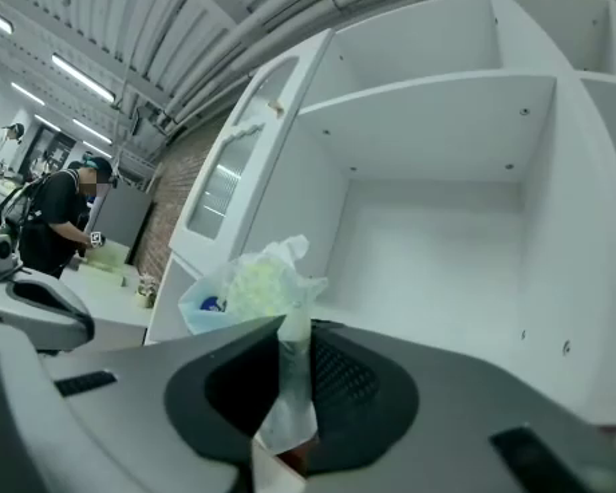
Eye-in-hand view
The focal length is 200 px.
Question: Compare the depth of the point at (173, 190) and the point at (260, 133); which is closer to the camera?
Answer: the point at (260, 133)

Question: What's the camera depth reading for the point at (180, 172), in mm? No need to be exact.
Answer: 1764 mm

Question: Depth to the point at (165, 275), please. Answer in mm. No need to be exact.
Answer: 444 mm

